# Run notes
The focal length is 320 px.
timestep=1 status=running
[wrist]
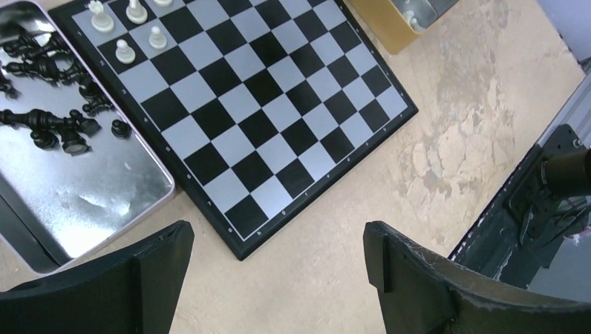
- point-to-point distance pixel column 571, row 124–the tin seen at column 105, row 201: 0.670m
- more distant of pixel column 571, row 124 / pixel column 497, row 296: pixel column 571, row 124
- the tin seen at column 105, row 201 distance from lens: 0.284m
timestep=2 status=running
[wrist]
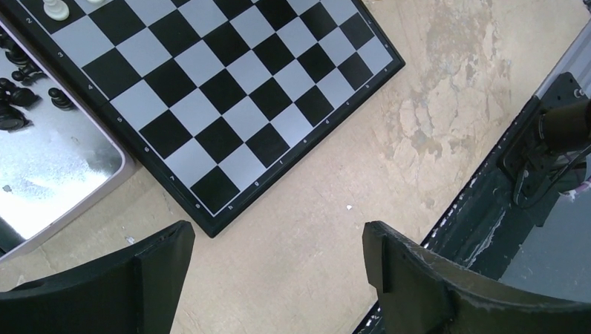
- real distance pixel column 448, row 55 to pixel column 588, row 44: 0.282m
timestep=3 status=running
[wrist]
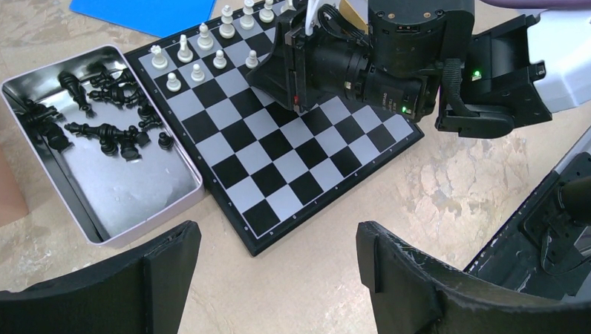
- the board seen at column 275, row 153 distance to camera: 0.381m
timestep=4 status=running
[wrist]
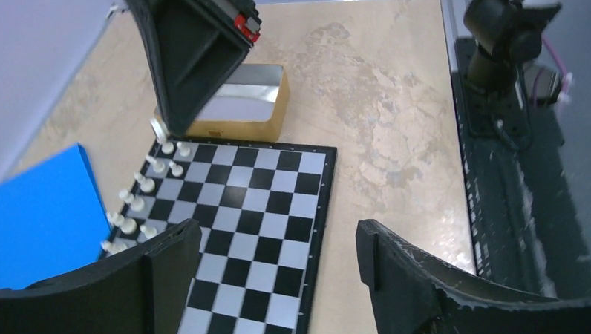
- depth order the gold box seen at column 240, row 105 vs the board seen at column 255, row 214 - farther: the gold box
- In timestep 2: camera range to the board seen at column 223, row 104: 0.290m
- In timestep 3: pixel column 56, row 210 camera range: 0.326m
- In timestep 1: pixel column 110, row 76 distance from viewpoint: 0.291m
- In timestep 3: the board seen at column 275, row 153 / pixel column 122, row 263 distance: 0.296m
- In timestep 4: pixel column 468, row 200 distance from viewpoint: 0.393m
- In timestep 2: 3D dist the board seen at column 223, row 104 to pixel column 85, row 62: 0.112m
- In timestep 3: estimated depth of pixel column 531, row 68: 0.221m
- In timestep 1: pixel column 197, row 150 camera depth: 0.304m
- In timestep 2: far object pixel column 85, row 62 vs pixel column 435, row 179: pixel column 435, row 179
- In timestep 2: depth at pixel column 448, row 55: 0.405m
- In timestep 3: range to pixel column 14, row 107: 0.316m
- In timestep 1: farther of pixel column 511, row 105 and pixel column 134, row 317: pixel column 511, row 105
